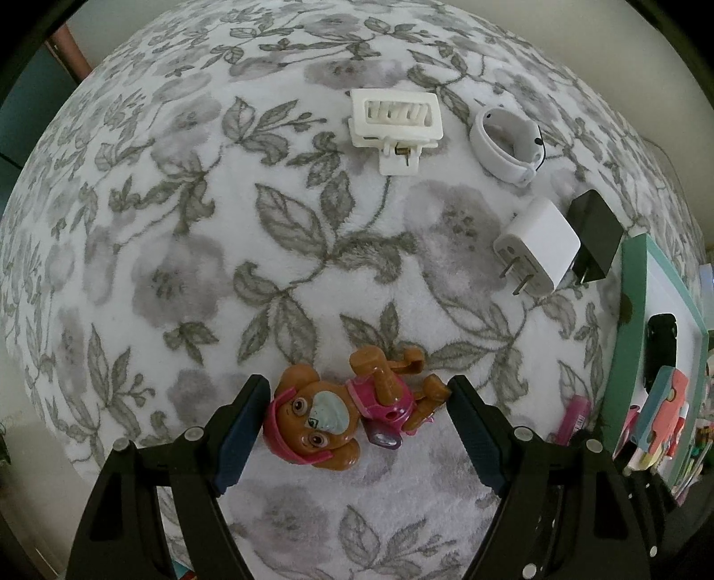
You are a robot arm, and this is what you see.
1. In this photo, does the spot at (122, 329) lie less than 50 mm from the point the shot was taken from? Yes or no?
No
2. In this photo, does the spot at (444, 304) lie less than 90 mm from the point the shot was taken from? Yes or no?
No
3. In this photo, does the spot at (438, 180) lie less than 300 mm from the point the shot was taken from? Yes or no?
Yes
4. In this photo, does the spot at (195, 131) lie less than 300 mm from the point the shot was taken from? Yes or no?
Yes
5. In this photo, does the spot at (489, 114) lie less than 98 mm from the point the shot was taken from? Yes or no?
No
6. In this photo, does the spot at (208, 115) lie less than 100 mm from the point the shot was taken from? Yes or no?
No
